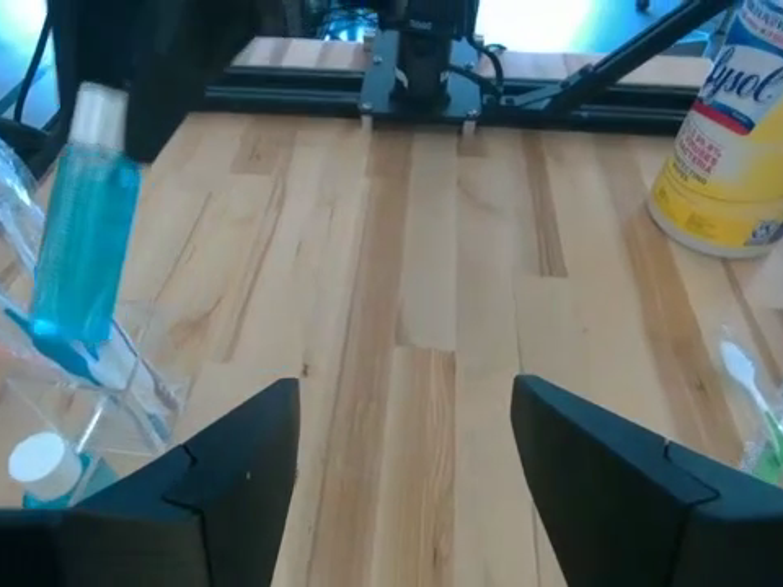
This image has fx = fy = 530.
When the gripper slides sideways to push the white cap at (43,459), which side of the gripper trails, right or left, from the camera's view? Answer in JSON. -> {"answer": "right"}
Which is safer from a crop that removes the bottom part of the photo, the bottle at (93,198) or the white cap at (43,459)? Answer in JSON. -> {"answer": "the bottle"}
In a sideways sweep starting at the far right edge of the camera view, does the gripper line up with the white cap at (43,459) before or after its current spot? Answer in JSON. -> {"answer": "after"}
